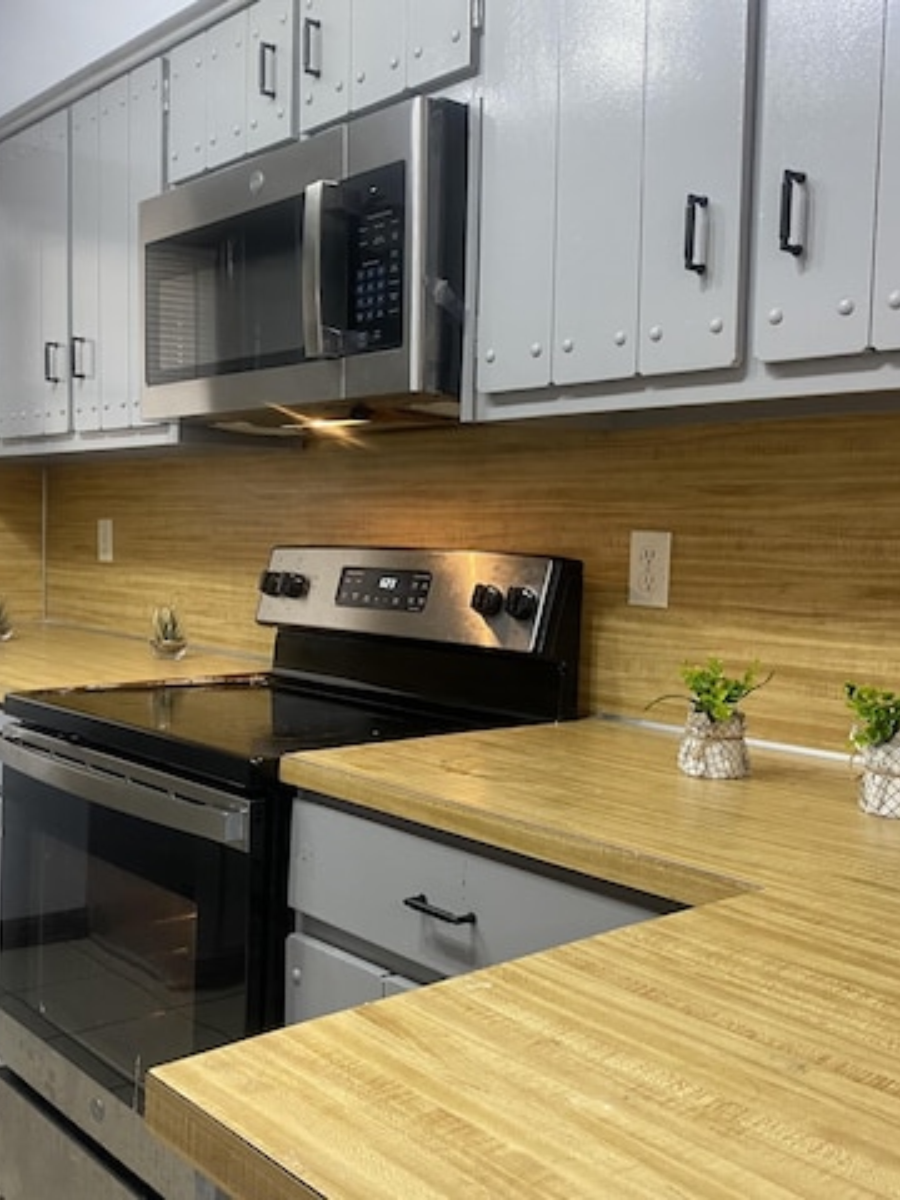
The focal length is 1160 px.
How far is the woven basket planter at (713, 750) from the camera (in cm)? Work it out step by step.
Edges: (678, 748), (748, 748)
Actual size ≈ 9.0 cm
Size in pixels = 748 - 678 = 70 px
Depth = focal length · actual size / size in pixels = 1160 · 9.0 / 70 = 149.1 cm
